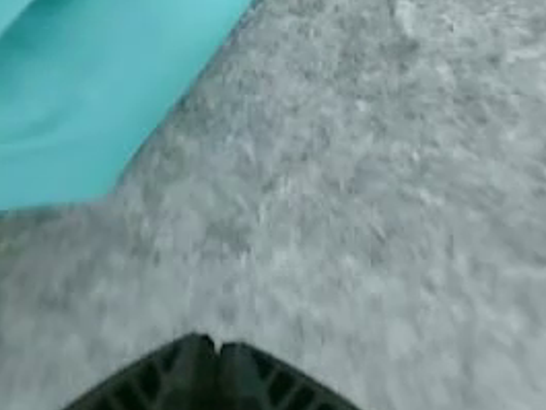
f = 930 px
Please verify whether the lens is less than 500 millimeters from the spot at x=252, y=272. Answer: yep
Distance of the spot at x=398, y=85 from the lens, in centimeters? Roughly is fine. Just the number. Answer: 23
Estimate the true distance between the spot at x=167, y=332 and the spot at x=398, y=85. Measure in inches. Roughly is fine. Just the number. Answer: 3
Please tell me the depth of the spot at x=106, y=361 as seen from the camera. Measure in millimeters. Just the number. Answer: 224
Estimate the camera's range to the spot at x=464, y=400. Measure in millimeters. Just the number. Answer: 220
